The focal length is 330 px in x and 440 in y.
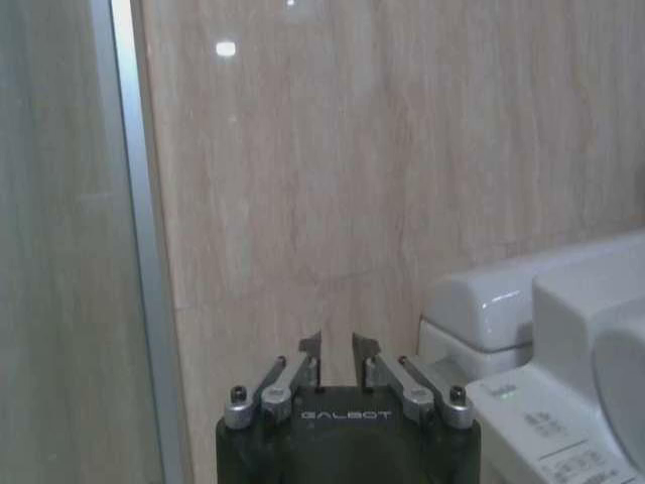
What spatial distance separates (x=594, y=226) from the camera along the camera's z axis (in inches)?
24.63

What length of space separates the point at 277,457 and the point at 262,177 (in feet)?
1.226

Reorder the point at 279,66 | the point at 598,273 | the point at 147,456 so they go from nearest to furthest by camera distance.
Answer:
the point at 598,273 < the point at 147,456 < the point at 279,66

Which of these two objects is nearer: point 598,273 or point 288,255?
point 598,273

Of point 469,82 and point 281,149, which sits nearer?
point 281,149

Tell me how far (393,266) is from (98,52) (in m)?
0.445

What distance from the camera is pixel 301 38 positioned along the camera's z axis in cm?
47.6

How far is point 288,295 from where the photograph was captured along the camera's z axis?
0.459 metres

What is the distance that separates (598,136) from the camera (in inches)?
24.79

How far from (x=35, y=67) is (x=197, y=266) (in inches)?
12.24

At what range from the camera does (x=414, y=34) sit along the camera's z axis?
0.525m

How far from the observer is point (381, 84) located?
0.509m

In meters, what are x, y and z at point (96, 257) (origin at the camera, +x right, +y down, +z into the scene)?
(-0.321, 0.008, 0.453)

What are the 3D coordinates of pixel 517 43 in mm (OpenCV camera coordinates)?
(341, -277, 581)

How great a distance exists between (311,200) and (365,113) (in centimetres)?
13.3

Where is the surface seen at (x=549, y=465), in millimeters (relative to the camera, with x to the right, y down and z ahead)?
(163, 118, 238)

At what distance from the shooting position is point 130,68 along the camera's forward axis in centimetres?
38.8

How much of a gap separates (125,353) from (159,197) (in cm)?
15.3

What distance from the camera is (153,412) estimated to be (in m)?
0.389

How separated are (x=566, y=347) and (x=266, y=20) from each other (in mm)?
466

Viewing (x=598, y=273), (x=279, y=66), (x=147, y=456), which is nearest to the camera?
(x=598, y=273)

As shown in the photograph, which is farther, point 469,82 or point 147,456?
point 469,82

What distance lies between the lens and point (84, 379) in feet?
1.549
